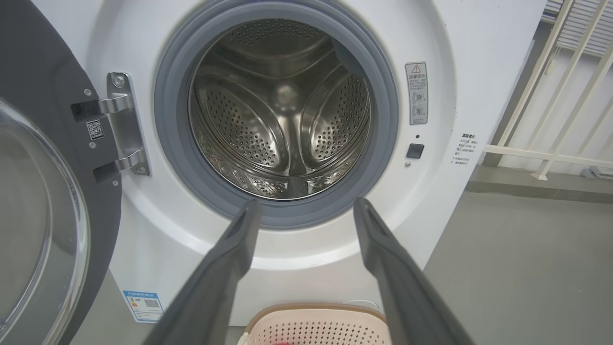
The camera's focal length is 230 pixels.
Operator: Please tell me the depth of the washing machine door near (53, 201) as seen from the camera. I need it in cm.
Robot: 21 cm.
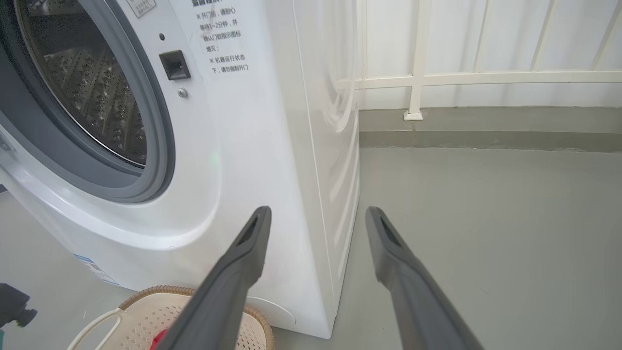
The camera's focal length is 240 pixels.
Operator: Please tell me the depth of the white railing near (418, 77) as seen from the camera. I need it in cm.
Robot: 96 cm.
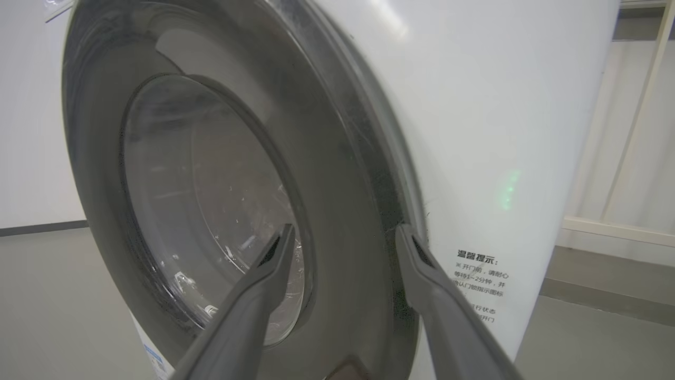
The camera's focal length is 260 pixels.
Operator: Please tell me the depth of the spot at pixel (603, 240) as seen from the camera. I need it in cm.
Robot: 83 cm.
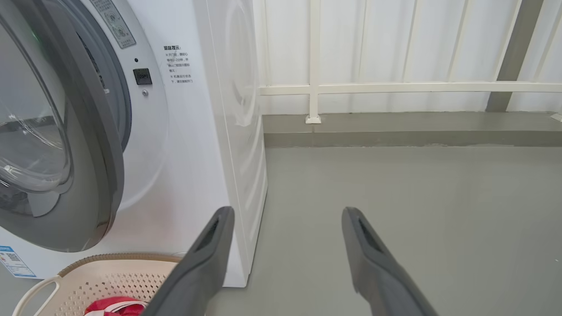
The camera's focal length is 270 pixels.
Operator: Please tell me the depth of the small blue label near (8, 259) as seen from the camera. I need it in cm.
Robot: 61 cm.
